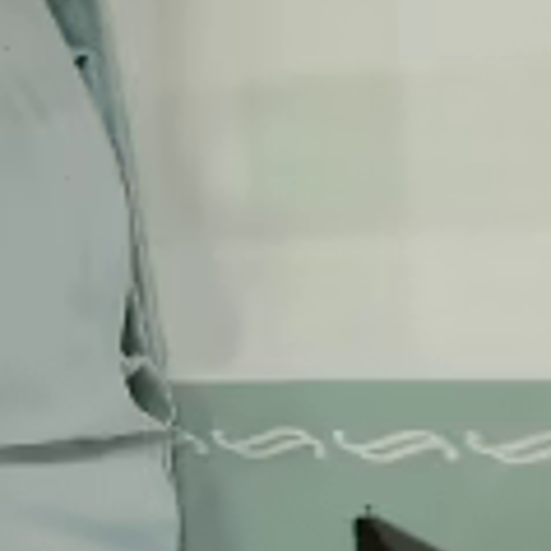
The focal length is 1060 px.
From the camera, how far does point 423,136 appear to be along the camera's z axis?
274mm

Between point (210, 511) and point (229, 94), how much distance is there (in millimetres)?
131

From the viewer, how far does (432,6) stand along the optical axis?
0.860 ft

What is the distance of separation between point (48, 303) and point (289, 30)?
0.366 feet

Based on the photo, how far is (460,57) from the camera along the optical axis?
26.5 centimetres

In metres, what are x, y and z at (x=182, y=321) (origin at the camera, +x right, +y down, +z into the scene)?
(-0.027, 0.014, 0.311)

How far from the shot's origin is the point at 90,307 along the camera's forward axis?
317 mm

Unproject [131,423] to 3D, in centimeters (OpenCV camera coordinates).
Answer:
(-4.4, 4.6, 32.4)

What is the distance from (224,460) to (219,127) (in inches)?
4.05

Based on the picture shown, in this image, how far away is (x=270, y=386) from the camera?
0.310m

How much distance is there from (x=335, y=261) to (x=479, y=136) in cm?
4.9

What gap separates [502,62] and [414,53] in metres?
0.021

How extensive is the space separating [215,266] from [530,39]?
3.96 inches

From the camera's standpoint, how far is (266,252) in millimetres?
296

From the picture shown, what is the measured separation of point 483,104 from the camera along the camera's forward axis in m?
0.268

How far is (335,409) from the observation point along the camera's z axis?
30.7 cm

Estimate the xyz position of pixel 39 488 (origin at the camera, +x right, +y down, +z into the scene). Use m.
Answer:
(-0.078, 0.070, 0.341)

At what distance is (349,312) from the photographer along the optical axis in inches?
11.64
